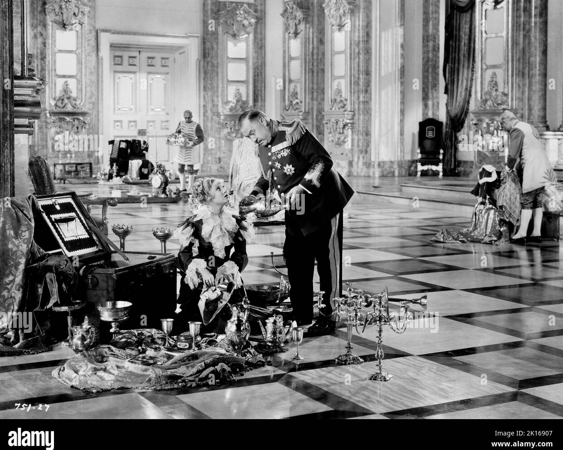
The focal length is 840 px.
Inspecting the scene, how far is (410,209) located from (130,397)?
1010 centimetres

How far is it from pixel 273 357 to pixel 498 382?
3.84 feet

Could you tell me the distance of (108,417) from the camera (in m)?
3.47

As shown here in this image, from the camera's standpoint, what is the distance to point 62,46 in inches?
720

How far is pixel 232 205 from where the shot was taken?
5242 millimetres

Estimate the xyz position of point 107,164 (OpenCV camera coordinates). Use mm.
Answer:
(-3745, -1297, 18071)

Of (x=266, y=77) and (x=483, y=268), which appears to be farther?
(x=266, y=77)

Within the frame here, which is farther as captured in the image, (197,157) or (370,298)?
(197,157)

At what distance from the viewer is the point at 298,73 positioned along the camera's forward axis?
2046 cm

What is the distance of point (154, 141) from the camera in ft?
65.0

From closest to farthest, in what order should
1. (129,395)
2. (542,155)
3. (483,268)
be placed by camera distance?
(129,395)
(483,268)
(542,155)

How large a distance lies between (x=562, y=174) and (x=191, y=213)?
6.33 metres

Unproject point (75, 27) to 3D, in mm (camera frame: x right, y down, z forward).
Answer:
(-4482, -4284, 18285)

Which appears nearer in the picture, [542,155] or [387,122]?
[542,155]

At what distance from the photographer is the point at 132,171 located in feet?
58.5

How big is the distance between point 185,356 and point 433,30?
1649cm

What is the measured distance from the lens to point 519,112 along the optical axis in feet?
50.6

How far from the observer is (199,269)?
4.78 meters

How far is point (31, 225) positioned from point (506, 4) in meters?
12.6

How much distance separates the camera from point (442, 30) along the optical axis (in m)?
19.2

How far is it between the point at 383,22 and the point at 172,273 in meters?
15.1

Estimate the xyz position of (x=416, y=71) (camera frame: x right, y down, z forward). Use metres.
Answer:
(3.14, -3.56, 19.59)

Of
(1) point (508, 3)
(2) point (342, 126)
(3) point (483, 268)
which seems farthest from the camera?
(2) point (342, 126)
